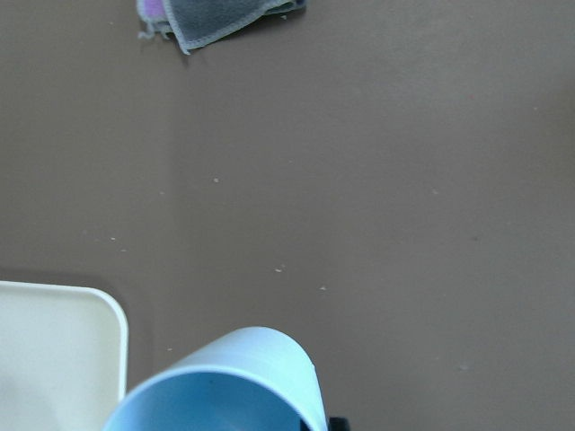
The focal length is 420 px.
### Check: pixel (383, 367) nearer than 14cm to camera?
no

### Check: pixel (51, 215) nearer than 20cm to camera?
no

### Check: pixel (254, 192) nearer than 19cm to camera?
no

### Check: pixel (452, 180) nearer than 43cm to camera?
yes

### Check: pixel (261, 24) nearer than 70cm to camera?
yes

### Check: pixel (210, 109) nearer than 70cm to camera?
yes

